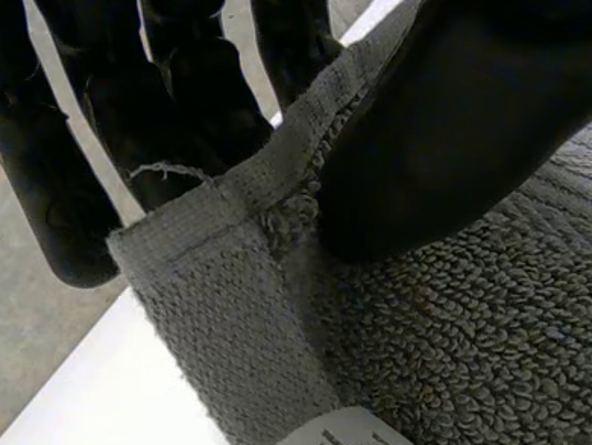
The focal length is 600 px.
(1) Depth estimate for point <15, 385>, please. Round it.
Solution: 0.48 m.
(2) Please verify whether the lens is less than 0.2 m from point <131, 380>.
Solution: No.
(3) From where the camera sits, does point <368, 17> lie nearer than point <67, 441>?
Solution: No.
